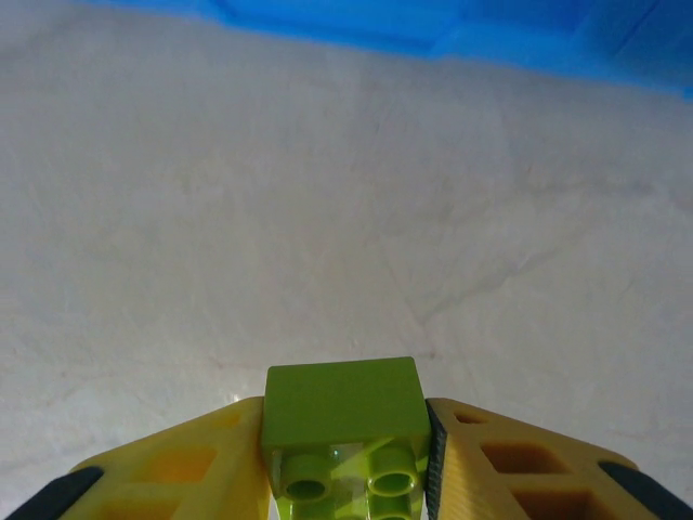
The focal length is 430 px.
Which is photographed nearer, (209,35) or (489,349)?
(209,35)

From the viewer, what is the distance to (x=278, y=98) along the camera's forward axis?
0.17 metres

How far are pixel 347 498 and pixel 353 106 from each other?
13.6cm

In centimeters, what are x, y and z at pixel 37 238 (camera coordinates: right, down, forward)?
(-13.4, -1.0, 18.5)

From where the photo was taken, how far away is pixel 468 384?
0.628 feet

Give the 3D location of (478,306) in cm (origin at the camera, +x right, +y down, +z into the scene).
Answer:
(5.9, 1.9, 18.3)

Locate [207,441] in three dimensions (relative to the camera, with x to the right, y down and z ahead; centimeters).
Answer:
(-2.3, 3.0, 7.1)

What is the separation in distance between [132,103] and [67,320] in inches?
4.02

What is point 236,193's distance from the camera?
17.7cm

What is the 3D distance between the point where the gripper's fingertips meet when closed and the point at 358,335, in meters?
0.10

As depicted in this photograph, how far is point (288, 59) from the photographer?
0.16m

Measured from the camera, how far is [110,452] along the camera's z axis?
0.07 meters

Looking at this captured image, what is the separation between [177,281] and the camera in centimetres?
18.7

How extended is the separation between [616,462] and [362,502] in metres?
0.05

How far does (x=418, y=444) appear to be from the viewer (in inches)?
3.13

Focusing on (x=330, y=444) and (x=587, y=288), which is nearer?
(x=330, y=444)

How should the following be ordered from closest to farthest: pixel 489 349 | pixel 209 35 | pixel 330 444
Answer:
pixel 330 444 → pixel 209 35 → pixel 489 349

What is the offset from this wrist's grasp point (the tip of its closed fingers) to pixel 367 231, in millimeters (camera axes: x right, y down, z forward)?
(9, -48, 85)

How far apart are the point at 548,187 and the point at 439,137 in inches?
1.93

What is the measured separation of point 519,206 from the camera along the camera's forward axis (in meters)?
0.17

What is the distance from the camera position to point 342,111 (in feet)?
0.55

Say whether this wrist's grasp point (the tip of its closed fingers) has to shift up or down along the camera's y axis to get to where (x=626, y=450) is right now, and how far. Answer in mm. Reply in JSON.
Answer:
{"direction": "down", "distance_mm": 52}

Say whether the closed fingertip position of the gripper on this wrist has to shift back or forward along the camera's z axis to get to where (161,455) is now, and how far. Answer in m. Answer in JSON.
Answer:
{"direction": "back", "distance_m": 0.024}

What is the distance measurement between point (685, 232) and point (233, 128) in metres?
0.19

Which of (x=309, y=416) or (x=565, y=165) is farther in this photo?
(x=565, y=165)

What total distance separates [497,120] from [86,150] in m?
0.17

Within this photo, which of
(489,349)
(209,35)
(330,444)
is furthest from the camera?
(489,349)
